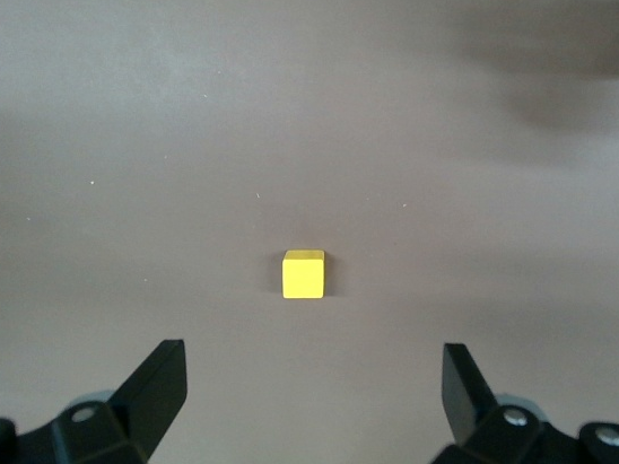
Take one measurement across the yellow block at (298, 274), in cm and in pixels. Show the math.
Physical size ≈ 5.3 cm
Edges: (281, 274), (325, 274)
Size in pixels = 325 - 281 = 44 px
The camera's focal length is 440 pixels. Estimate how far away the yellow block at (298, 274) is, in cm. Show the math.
Distance from the camera = focal length * physical size / size in pixels = 440 * 5.3 / 44 = 53.0 cm
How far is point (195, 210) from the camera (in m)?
0.573
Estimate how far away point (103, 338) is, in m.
0.599
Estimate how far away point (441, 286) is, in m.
0.581
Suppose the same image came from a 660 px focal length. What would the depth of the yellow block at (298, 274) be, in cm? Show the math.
Distance from the camera = focal length * physical size / size in pixels = 660 * 5.3 / 44 = 79.5 cm
